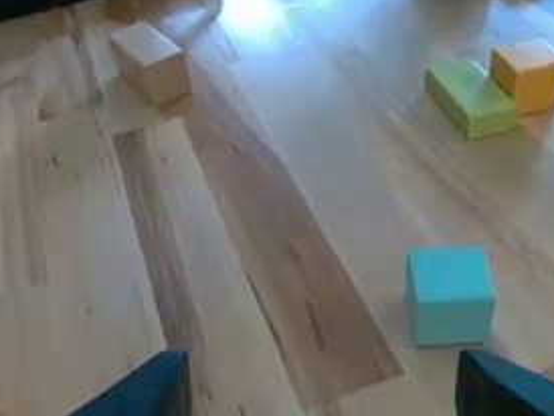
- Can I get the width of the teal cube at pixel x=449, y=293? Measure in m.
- 0.032 m
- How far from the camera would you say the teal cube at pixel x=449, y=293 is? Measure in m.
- 0.250 m
